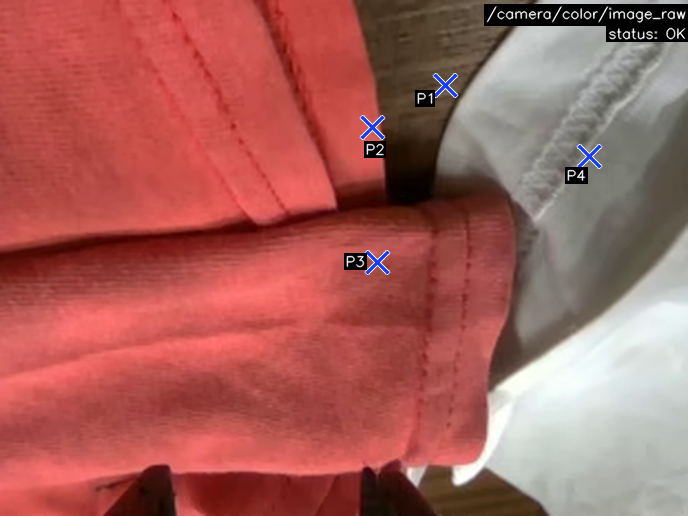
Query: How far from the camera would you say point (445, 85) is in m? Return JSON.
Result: {"answer_m": 0.115}
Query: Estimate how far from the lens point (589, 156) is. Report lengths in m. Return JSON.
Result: {"answer_m": 0.116}
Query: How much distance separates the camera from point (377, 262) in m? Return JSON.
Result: {"answer_m": 0.118}
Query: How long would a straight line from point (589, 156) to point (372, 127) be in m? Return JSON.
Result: {"answer_m": 0.035}
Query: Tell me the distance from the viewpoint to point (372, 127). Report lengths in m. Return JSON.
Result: {"answer_m": 0.109}
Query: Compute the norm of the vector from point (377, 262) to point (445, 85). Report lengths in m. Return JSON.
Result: {"answer_m": 0.030}
